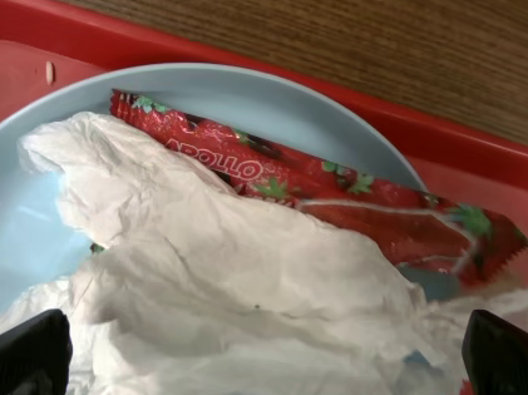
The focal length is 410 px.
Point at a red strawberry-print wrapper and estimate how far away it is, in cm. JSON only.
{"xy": [435, 235], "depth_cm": 13.7}
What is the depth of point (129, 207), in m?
0.130
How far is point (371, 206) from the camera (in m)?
0.135
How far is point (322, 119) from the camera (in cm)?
13.8
